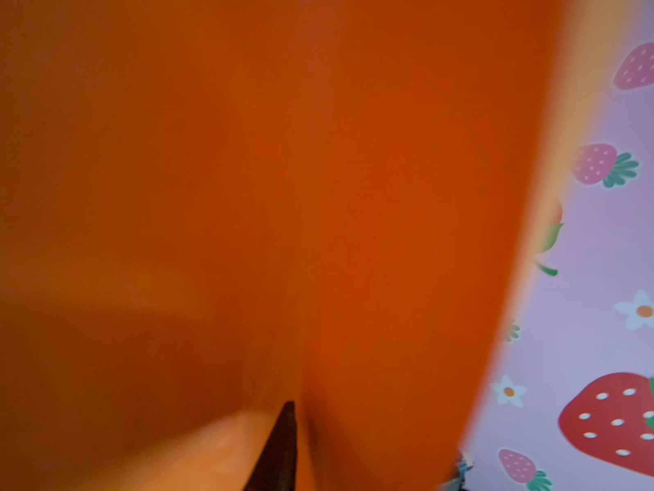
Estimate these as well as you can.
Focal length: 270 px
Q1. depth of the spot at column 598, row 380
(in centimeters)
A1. 48.0 centimeters

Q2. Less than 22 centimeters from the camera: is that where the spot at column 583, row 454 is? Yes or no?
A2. no

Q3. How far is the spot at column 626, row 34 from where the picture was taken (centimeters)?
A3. 44.7 centimeters

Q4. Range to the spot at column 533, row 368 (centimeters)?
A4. 53.2 centimeters

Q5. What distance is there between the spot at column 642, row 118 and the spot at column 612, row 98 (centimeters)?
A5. 5.0 centimeters

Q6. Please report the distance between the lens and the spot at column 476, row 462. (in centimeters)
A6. 60.1 centimeters

